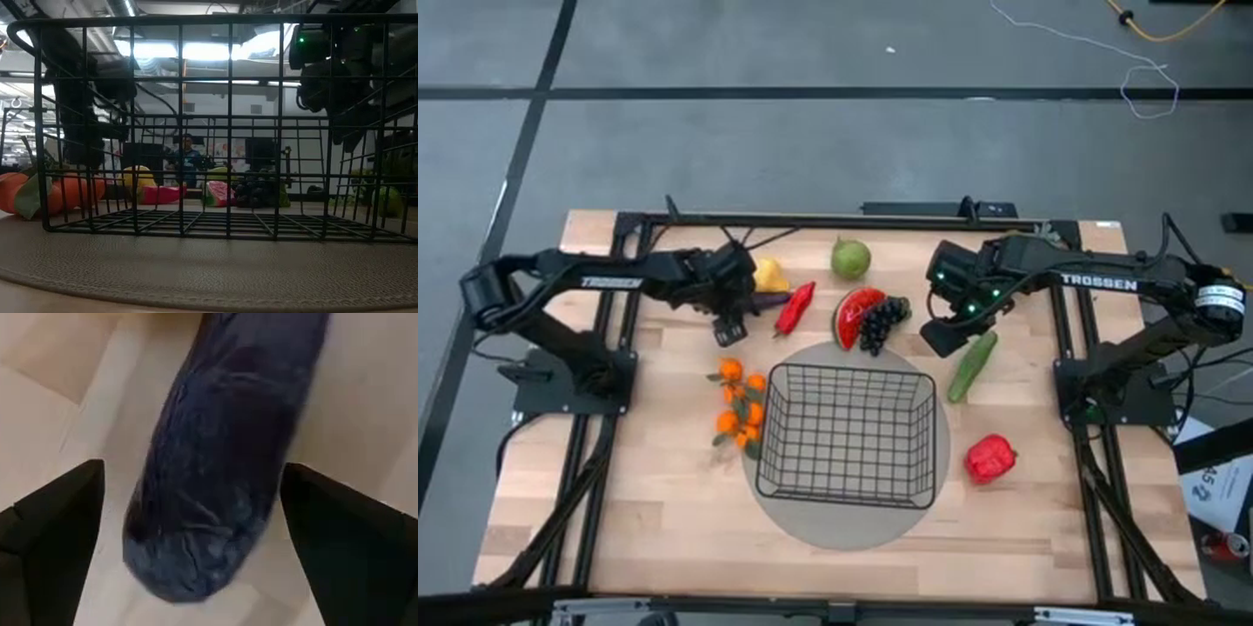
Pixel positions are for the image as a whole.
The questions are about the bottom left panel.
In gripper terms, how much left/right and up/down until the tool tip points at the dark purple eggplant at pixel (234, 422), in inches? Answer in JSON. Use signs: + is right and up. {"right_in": 0.3, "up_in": 0.8}
